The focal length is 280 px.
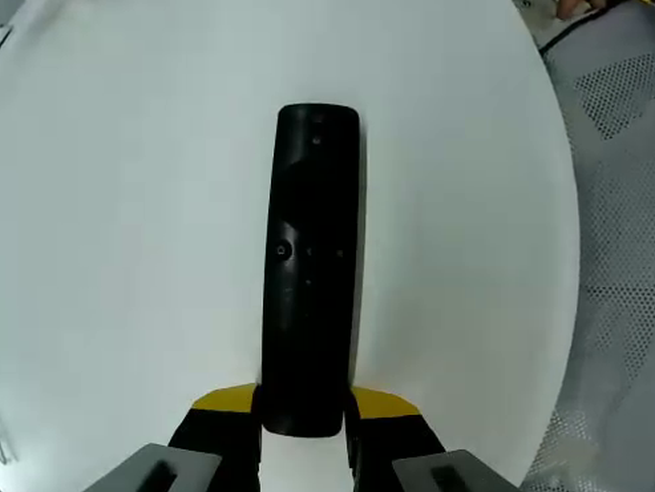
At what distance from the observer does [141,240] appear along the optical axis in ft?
0.40

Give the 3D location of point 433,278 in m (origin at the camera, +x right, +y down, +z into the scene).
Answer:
(0.050, 0.015, 0.125)

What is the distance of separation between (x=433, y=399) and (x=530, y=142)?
0.517 ft

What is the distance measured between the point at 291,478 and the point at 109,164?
0.693ft

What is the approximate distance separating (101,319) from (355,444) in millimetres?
149

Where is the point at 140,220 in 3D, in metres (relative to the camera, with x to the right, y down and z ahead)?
(-0.098, -0.014, 0.123)

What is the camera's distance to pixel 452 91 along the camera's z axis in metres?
0.13

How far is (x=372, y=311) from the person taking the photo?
0.12 m

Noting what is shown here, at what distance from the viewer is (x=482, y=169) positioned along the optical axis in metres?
0.13

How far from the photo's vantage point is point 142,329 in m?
0.12

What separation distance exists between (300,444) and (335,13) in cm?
25.0

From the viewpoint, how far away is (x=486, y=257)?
126 mm

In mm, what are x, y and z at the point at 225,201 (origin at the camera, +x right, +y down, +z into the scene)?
(-48, -21, 125)

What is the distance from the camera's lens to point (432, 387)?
122 mm

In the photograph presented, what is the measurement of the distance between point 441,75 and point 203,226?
0.507ft

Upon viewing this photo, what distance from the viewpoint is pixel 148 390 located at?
118 mm

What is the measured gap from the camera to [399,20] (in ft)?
0.44

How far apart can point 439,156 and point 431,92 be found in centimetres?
3.9
